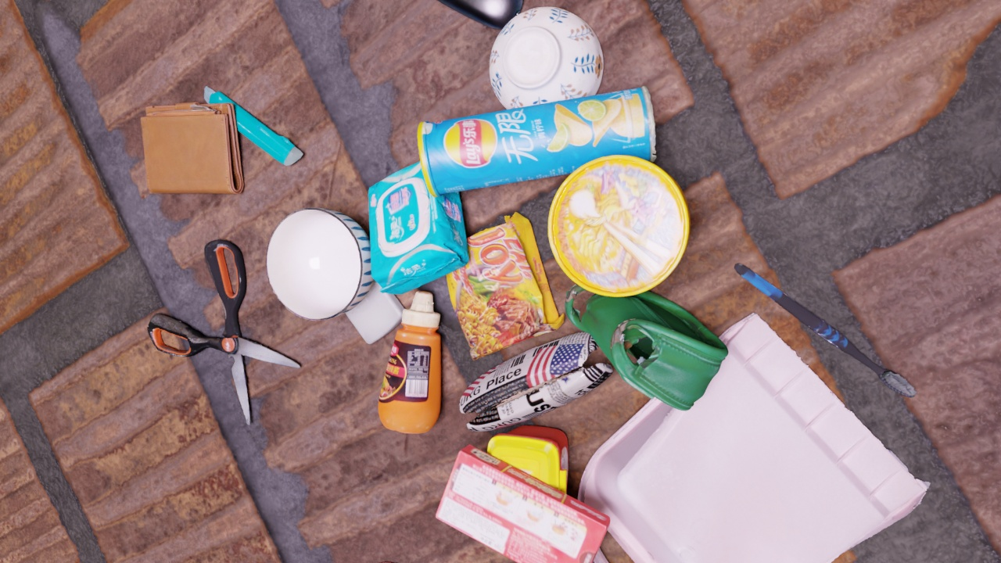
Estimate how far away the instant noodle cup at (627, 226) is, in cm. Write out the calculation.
Edge pixels: (548, 226), (689, 226)
Physical span parallel to the image plane ≈ 12.8 cm
Span in the image = 689 − 548 = 141 px
Focal length ≈ 720 px
Depth = focal length × physical span ÷ span in the image = 720 × 12.8 ÷ 141 = 65.4 cm
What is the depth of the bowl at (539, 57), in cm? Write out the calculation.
Edge pixels: (489, 57), (603, 57)
Physical span parallel to the image plane ≈ 11.0 cm
Span in the image = 603 − 489 = 114 px
Depth = focal length × physical span ÷ span in the image = 720 × 11.0 ÷ 114 = 69.5 cm
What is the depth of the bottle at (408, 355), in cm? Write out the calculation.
Edge pixels: (418, 290), (407, 433)
Physical span parallel to the image plane ≈ 15.4 cm
Span in the image = √((418 − 407)² + (433 − 290)²) = 143 px
Depth = focal length × physical span ÷ span in the image = 720 × 15.4 ÷ 143 = 77.5 cm
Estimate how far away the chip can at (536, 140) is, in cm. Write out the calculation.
Edge pixels: (419, 162), (655, 124)
Physical span parallel to the image plane ≈ 22.2 cm
Span in the image = √((655 − 419)² + (162 − 124)²) = 239 px
Depth = focal length × physical span ÷ span in the image = 720 × 22.2 ÷ 239 = 66.9 cm
